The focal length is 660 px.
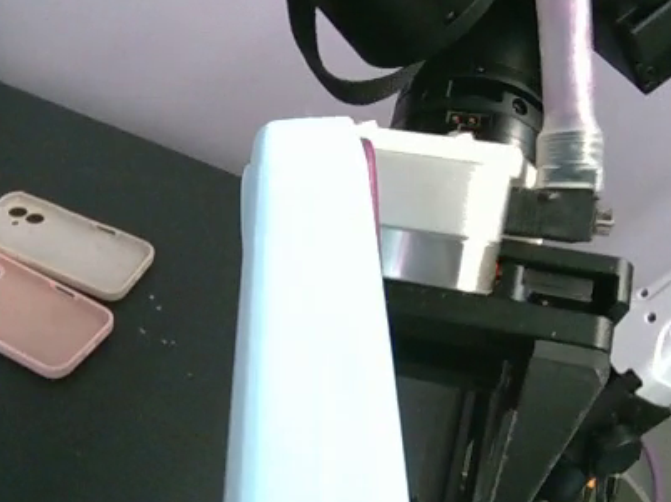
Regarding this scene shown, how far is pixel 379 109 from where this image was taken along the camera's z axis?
0.724 m

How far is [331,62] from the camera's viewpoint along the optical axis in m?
0.714

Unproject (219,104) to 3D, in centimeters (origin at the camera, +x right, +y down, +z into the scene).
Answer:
(-13.6, -17.2, 78.0)

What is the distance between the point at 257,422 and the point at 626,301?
140 mm

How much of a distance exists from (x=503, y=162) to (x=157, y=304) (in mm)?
484

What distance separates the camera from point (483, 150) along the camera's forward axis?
12.0cm

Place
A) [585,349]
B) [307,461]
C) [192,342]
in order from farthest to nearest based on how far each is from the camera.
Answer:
[192,342] → [585,349] → [307,461]

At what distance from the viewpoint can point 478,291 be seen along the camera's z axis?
11.9 centimetres

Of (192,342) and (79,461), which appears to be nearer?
(79,461)

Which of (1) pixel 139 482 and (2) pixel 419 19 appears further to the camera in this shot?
(1) pixel 139 482

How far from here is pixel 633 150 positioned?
67.7 centimetres

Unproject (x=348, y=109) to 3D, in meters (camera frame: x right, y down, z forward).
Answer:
(0.014, -0.156, 0.734)

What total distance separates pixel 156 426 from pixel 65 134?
0.393 meters

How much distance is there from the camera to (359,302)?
7.4 cm

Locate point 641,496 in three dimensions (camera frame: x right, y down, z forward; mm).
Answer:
(255, 204, 535)

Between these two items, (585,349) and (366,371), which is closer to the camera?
(366,371)

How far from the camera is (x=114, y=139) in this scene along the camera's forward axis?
736 millimetres

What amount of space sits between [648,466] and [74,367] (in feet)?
1.600

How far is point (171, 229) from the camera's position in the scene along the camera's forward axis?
64.1 cm

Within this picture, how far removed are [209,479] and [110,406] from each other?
93mm

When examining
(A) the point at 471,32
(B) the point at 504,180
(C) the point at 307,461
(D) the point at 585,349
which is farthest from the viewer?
(A) the point at 471,32

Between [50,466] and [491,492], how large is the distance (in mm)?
353

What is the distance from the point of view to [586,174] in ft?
0.403
